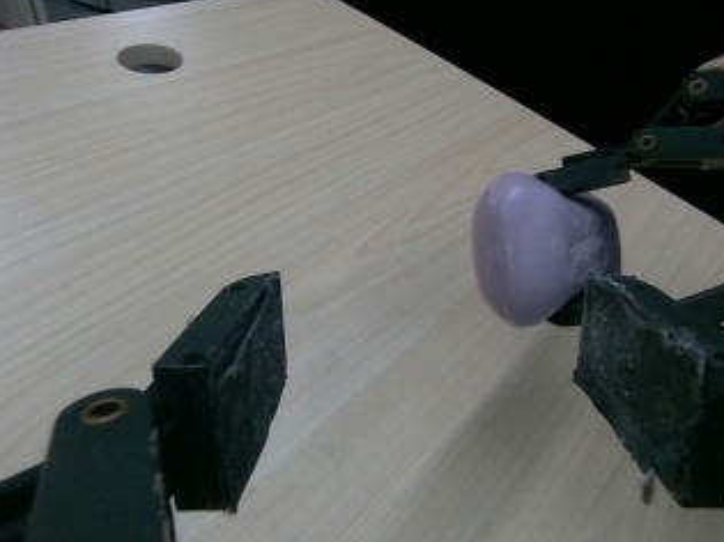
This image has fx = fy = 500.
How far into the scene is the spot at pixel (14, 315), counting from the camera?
25.4 centimetres

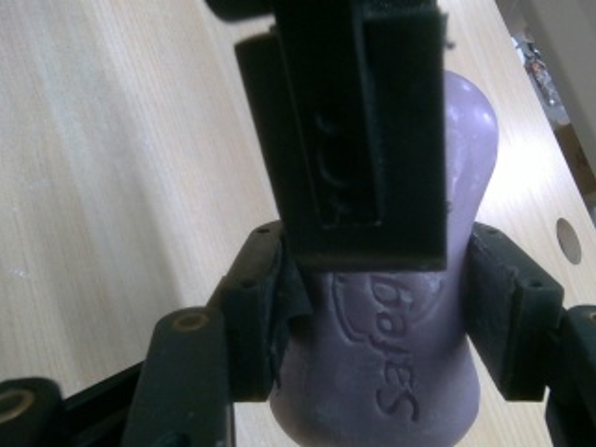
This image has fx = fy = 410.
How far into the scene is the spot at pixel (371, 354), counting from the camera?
8.0 centimetres

